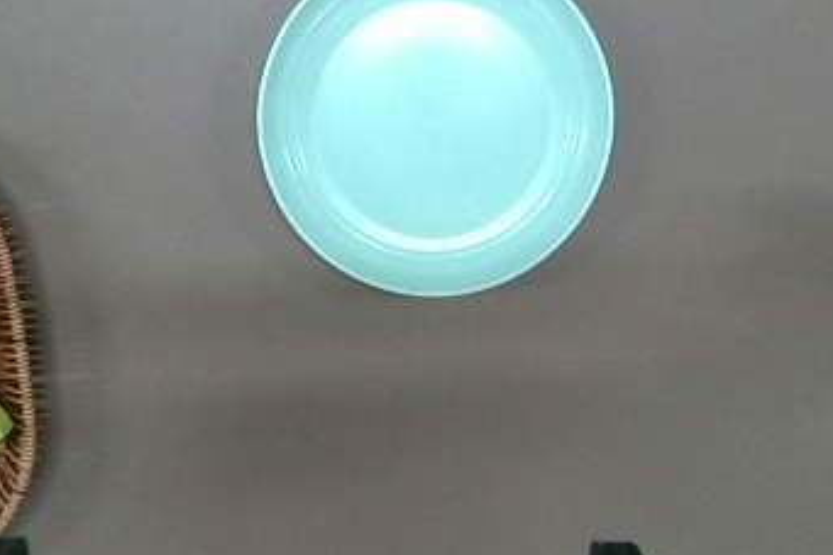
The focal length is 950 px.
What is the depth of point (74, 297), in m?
0.559
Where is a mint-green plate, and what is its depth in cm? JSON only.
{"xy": [438, 96], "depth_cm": 54.2}
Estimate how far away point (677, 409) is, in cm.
57.1
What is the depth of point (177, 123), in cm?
54.7
